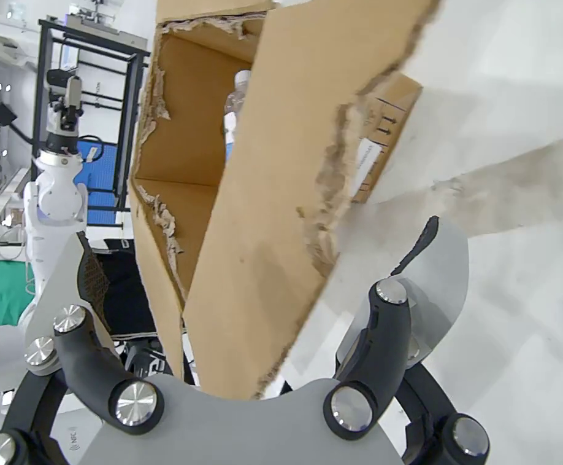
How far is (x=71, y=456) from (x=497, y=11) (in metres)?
0.646

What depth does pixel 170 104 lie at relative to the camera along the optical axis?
415mm

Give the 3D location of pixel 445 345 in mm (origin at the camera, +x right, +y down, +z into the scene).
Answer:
(126, 88, 241)

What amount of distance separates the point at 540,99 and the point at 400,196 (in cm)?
11.9

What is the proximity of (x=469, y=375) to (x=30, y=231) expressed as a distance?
2.259ft

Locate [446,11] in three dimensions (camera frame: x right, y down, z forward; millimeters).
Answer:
(139, -183, 227)

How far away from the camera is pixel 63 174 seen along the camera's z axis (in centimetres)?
51.6

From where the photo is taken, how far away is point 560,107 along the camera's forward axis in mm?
178

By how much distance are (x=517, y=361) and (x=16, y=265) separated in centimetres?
104.1

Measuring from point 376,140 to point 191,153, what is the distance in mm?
325

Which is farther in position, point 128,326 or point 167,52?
point 128,326

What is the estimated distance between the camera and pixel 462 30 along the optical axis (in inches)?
8.64

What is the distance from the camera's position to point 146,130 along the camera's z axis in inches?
16.42

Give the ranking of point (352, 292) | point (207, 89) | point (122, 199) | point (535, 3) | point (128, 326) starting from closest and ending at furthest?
1. point (535, 3)
2. point (352, 292)
3. point (207, 89)
4. point (128, 326)
5. point (122, 199)

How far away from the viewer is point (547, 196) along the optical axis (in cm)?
18.7

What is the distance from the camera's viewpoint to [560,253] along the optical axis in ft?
0.603

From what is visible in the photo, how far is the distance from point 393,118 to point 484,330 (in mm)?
179

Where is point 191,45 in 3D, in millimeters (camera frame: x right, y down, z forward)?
(-131, -267, 383)

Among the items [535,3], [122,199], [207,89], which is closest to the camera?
[535,3]

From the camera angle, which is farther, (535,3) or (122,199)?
(122,199)

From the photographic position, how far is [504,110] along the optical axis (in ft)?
0.666

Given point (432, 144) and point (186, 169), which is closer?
point (432, 144)

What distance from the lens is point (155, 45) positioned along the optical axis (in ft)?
1.205
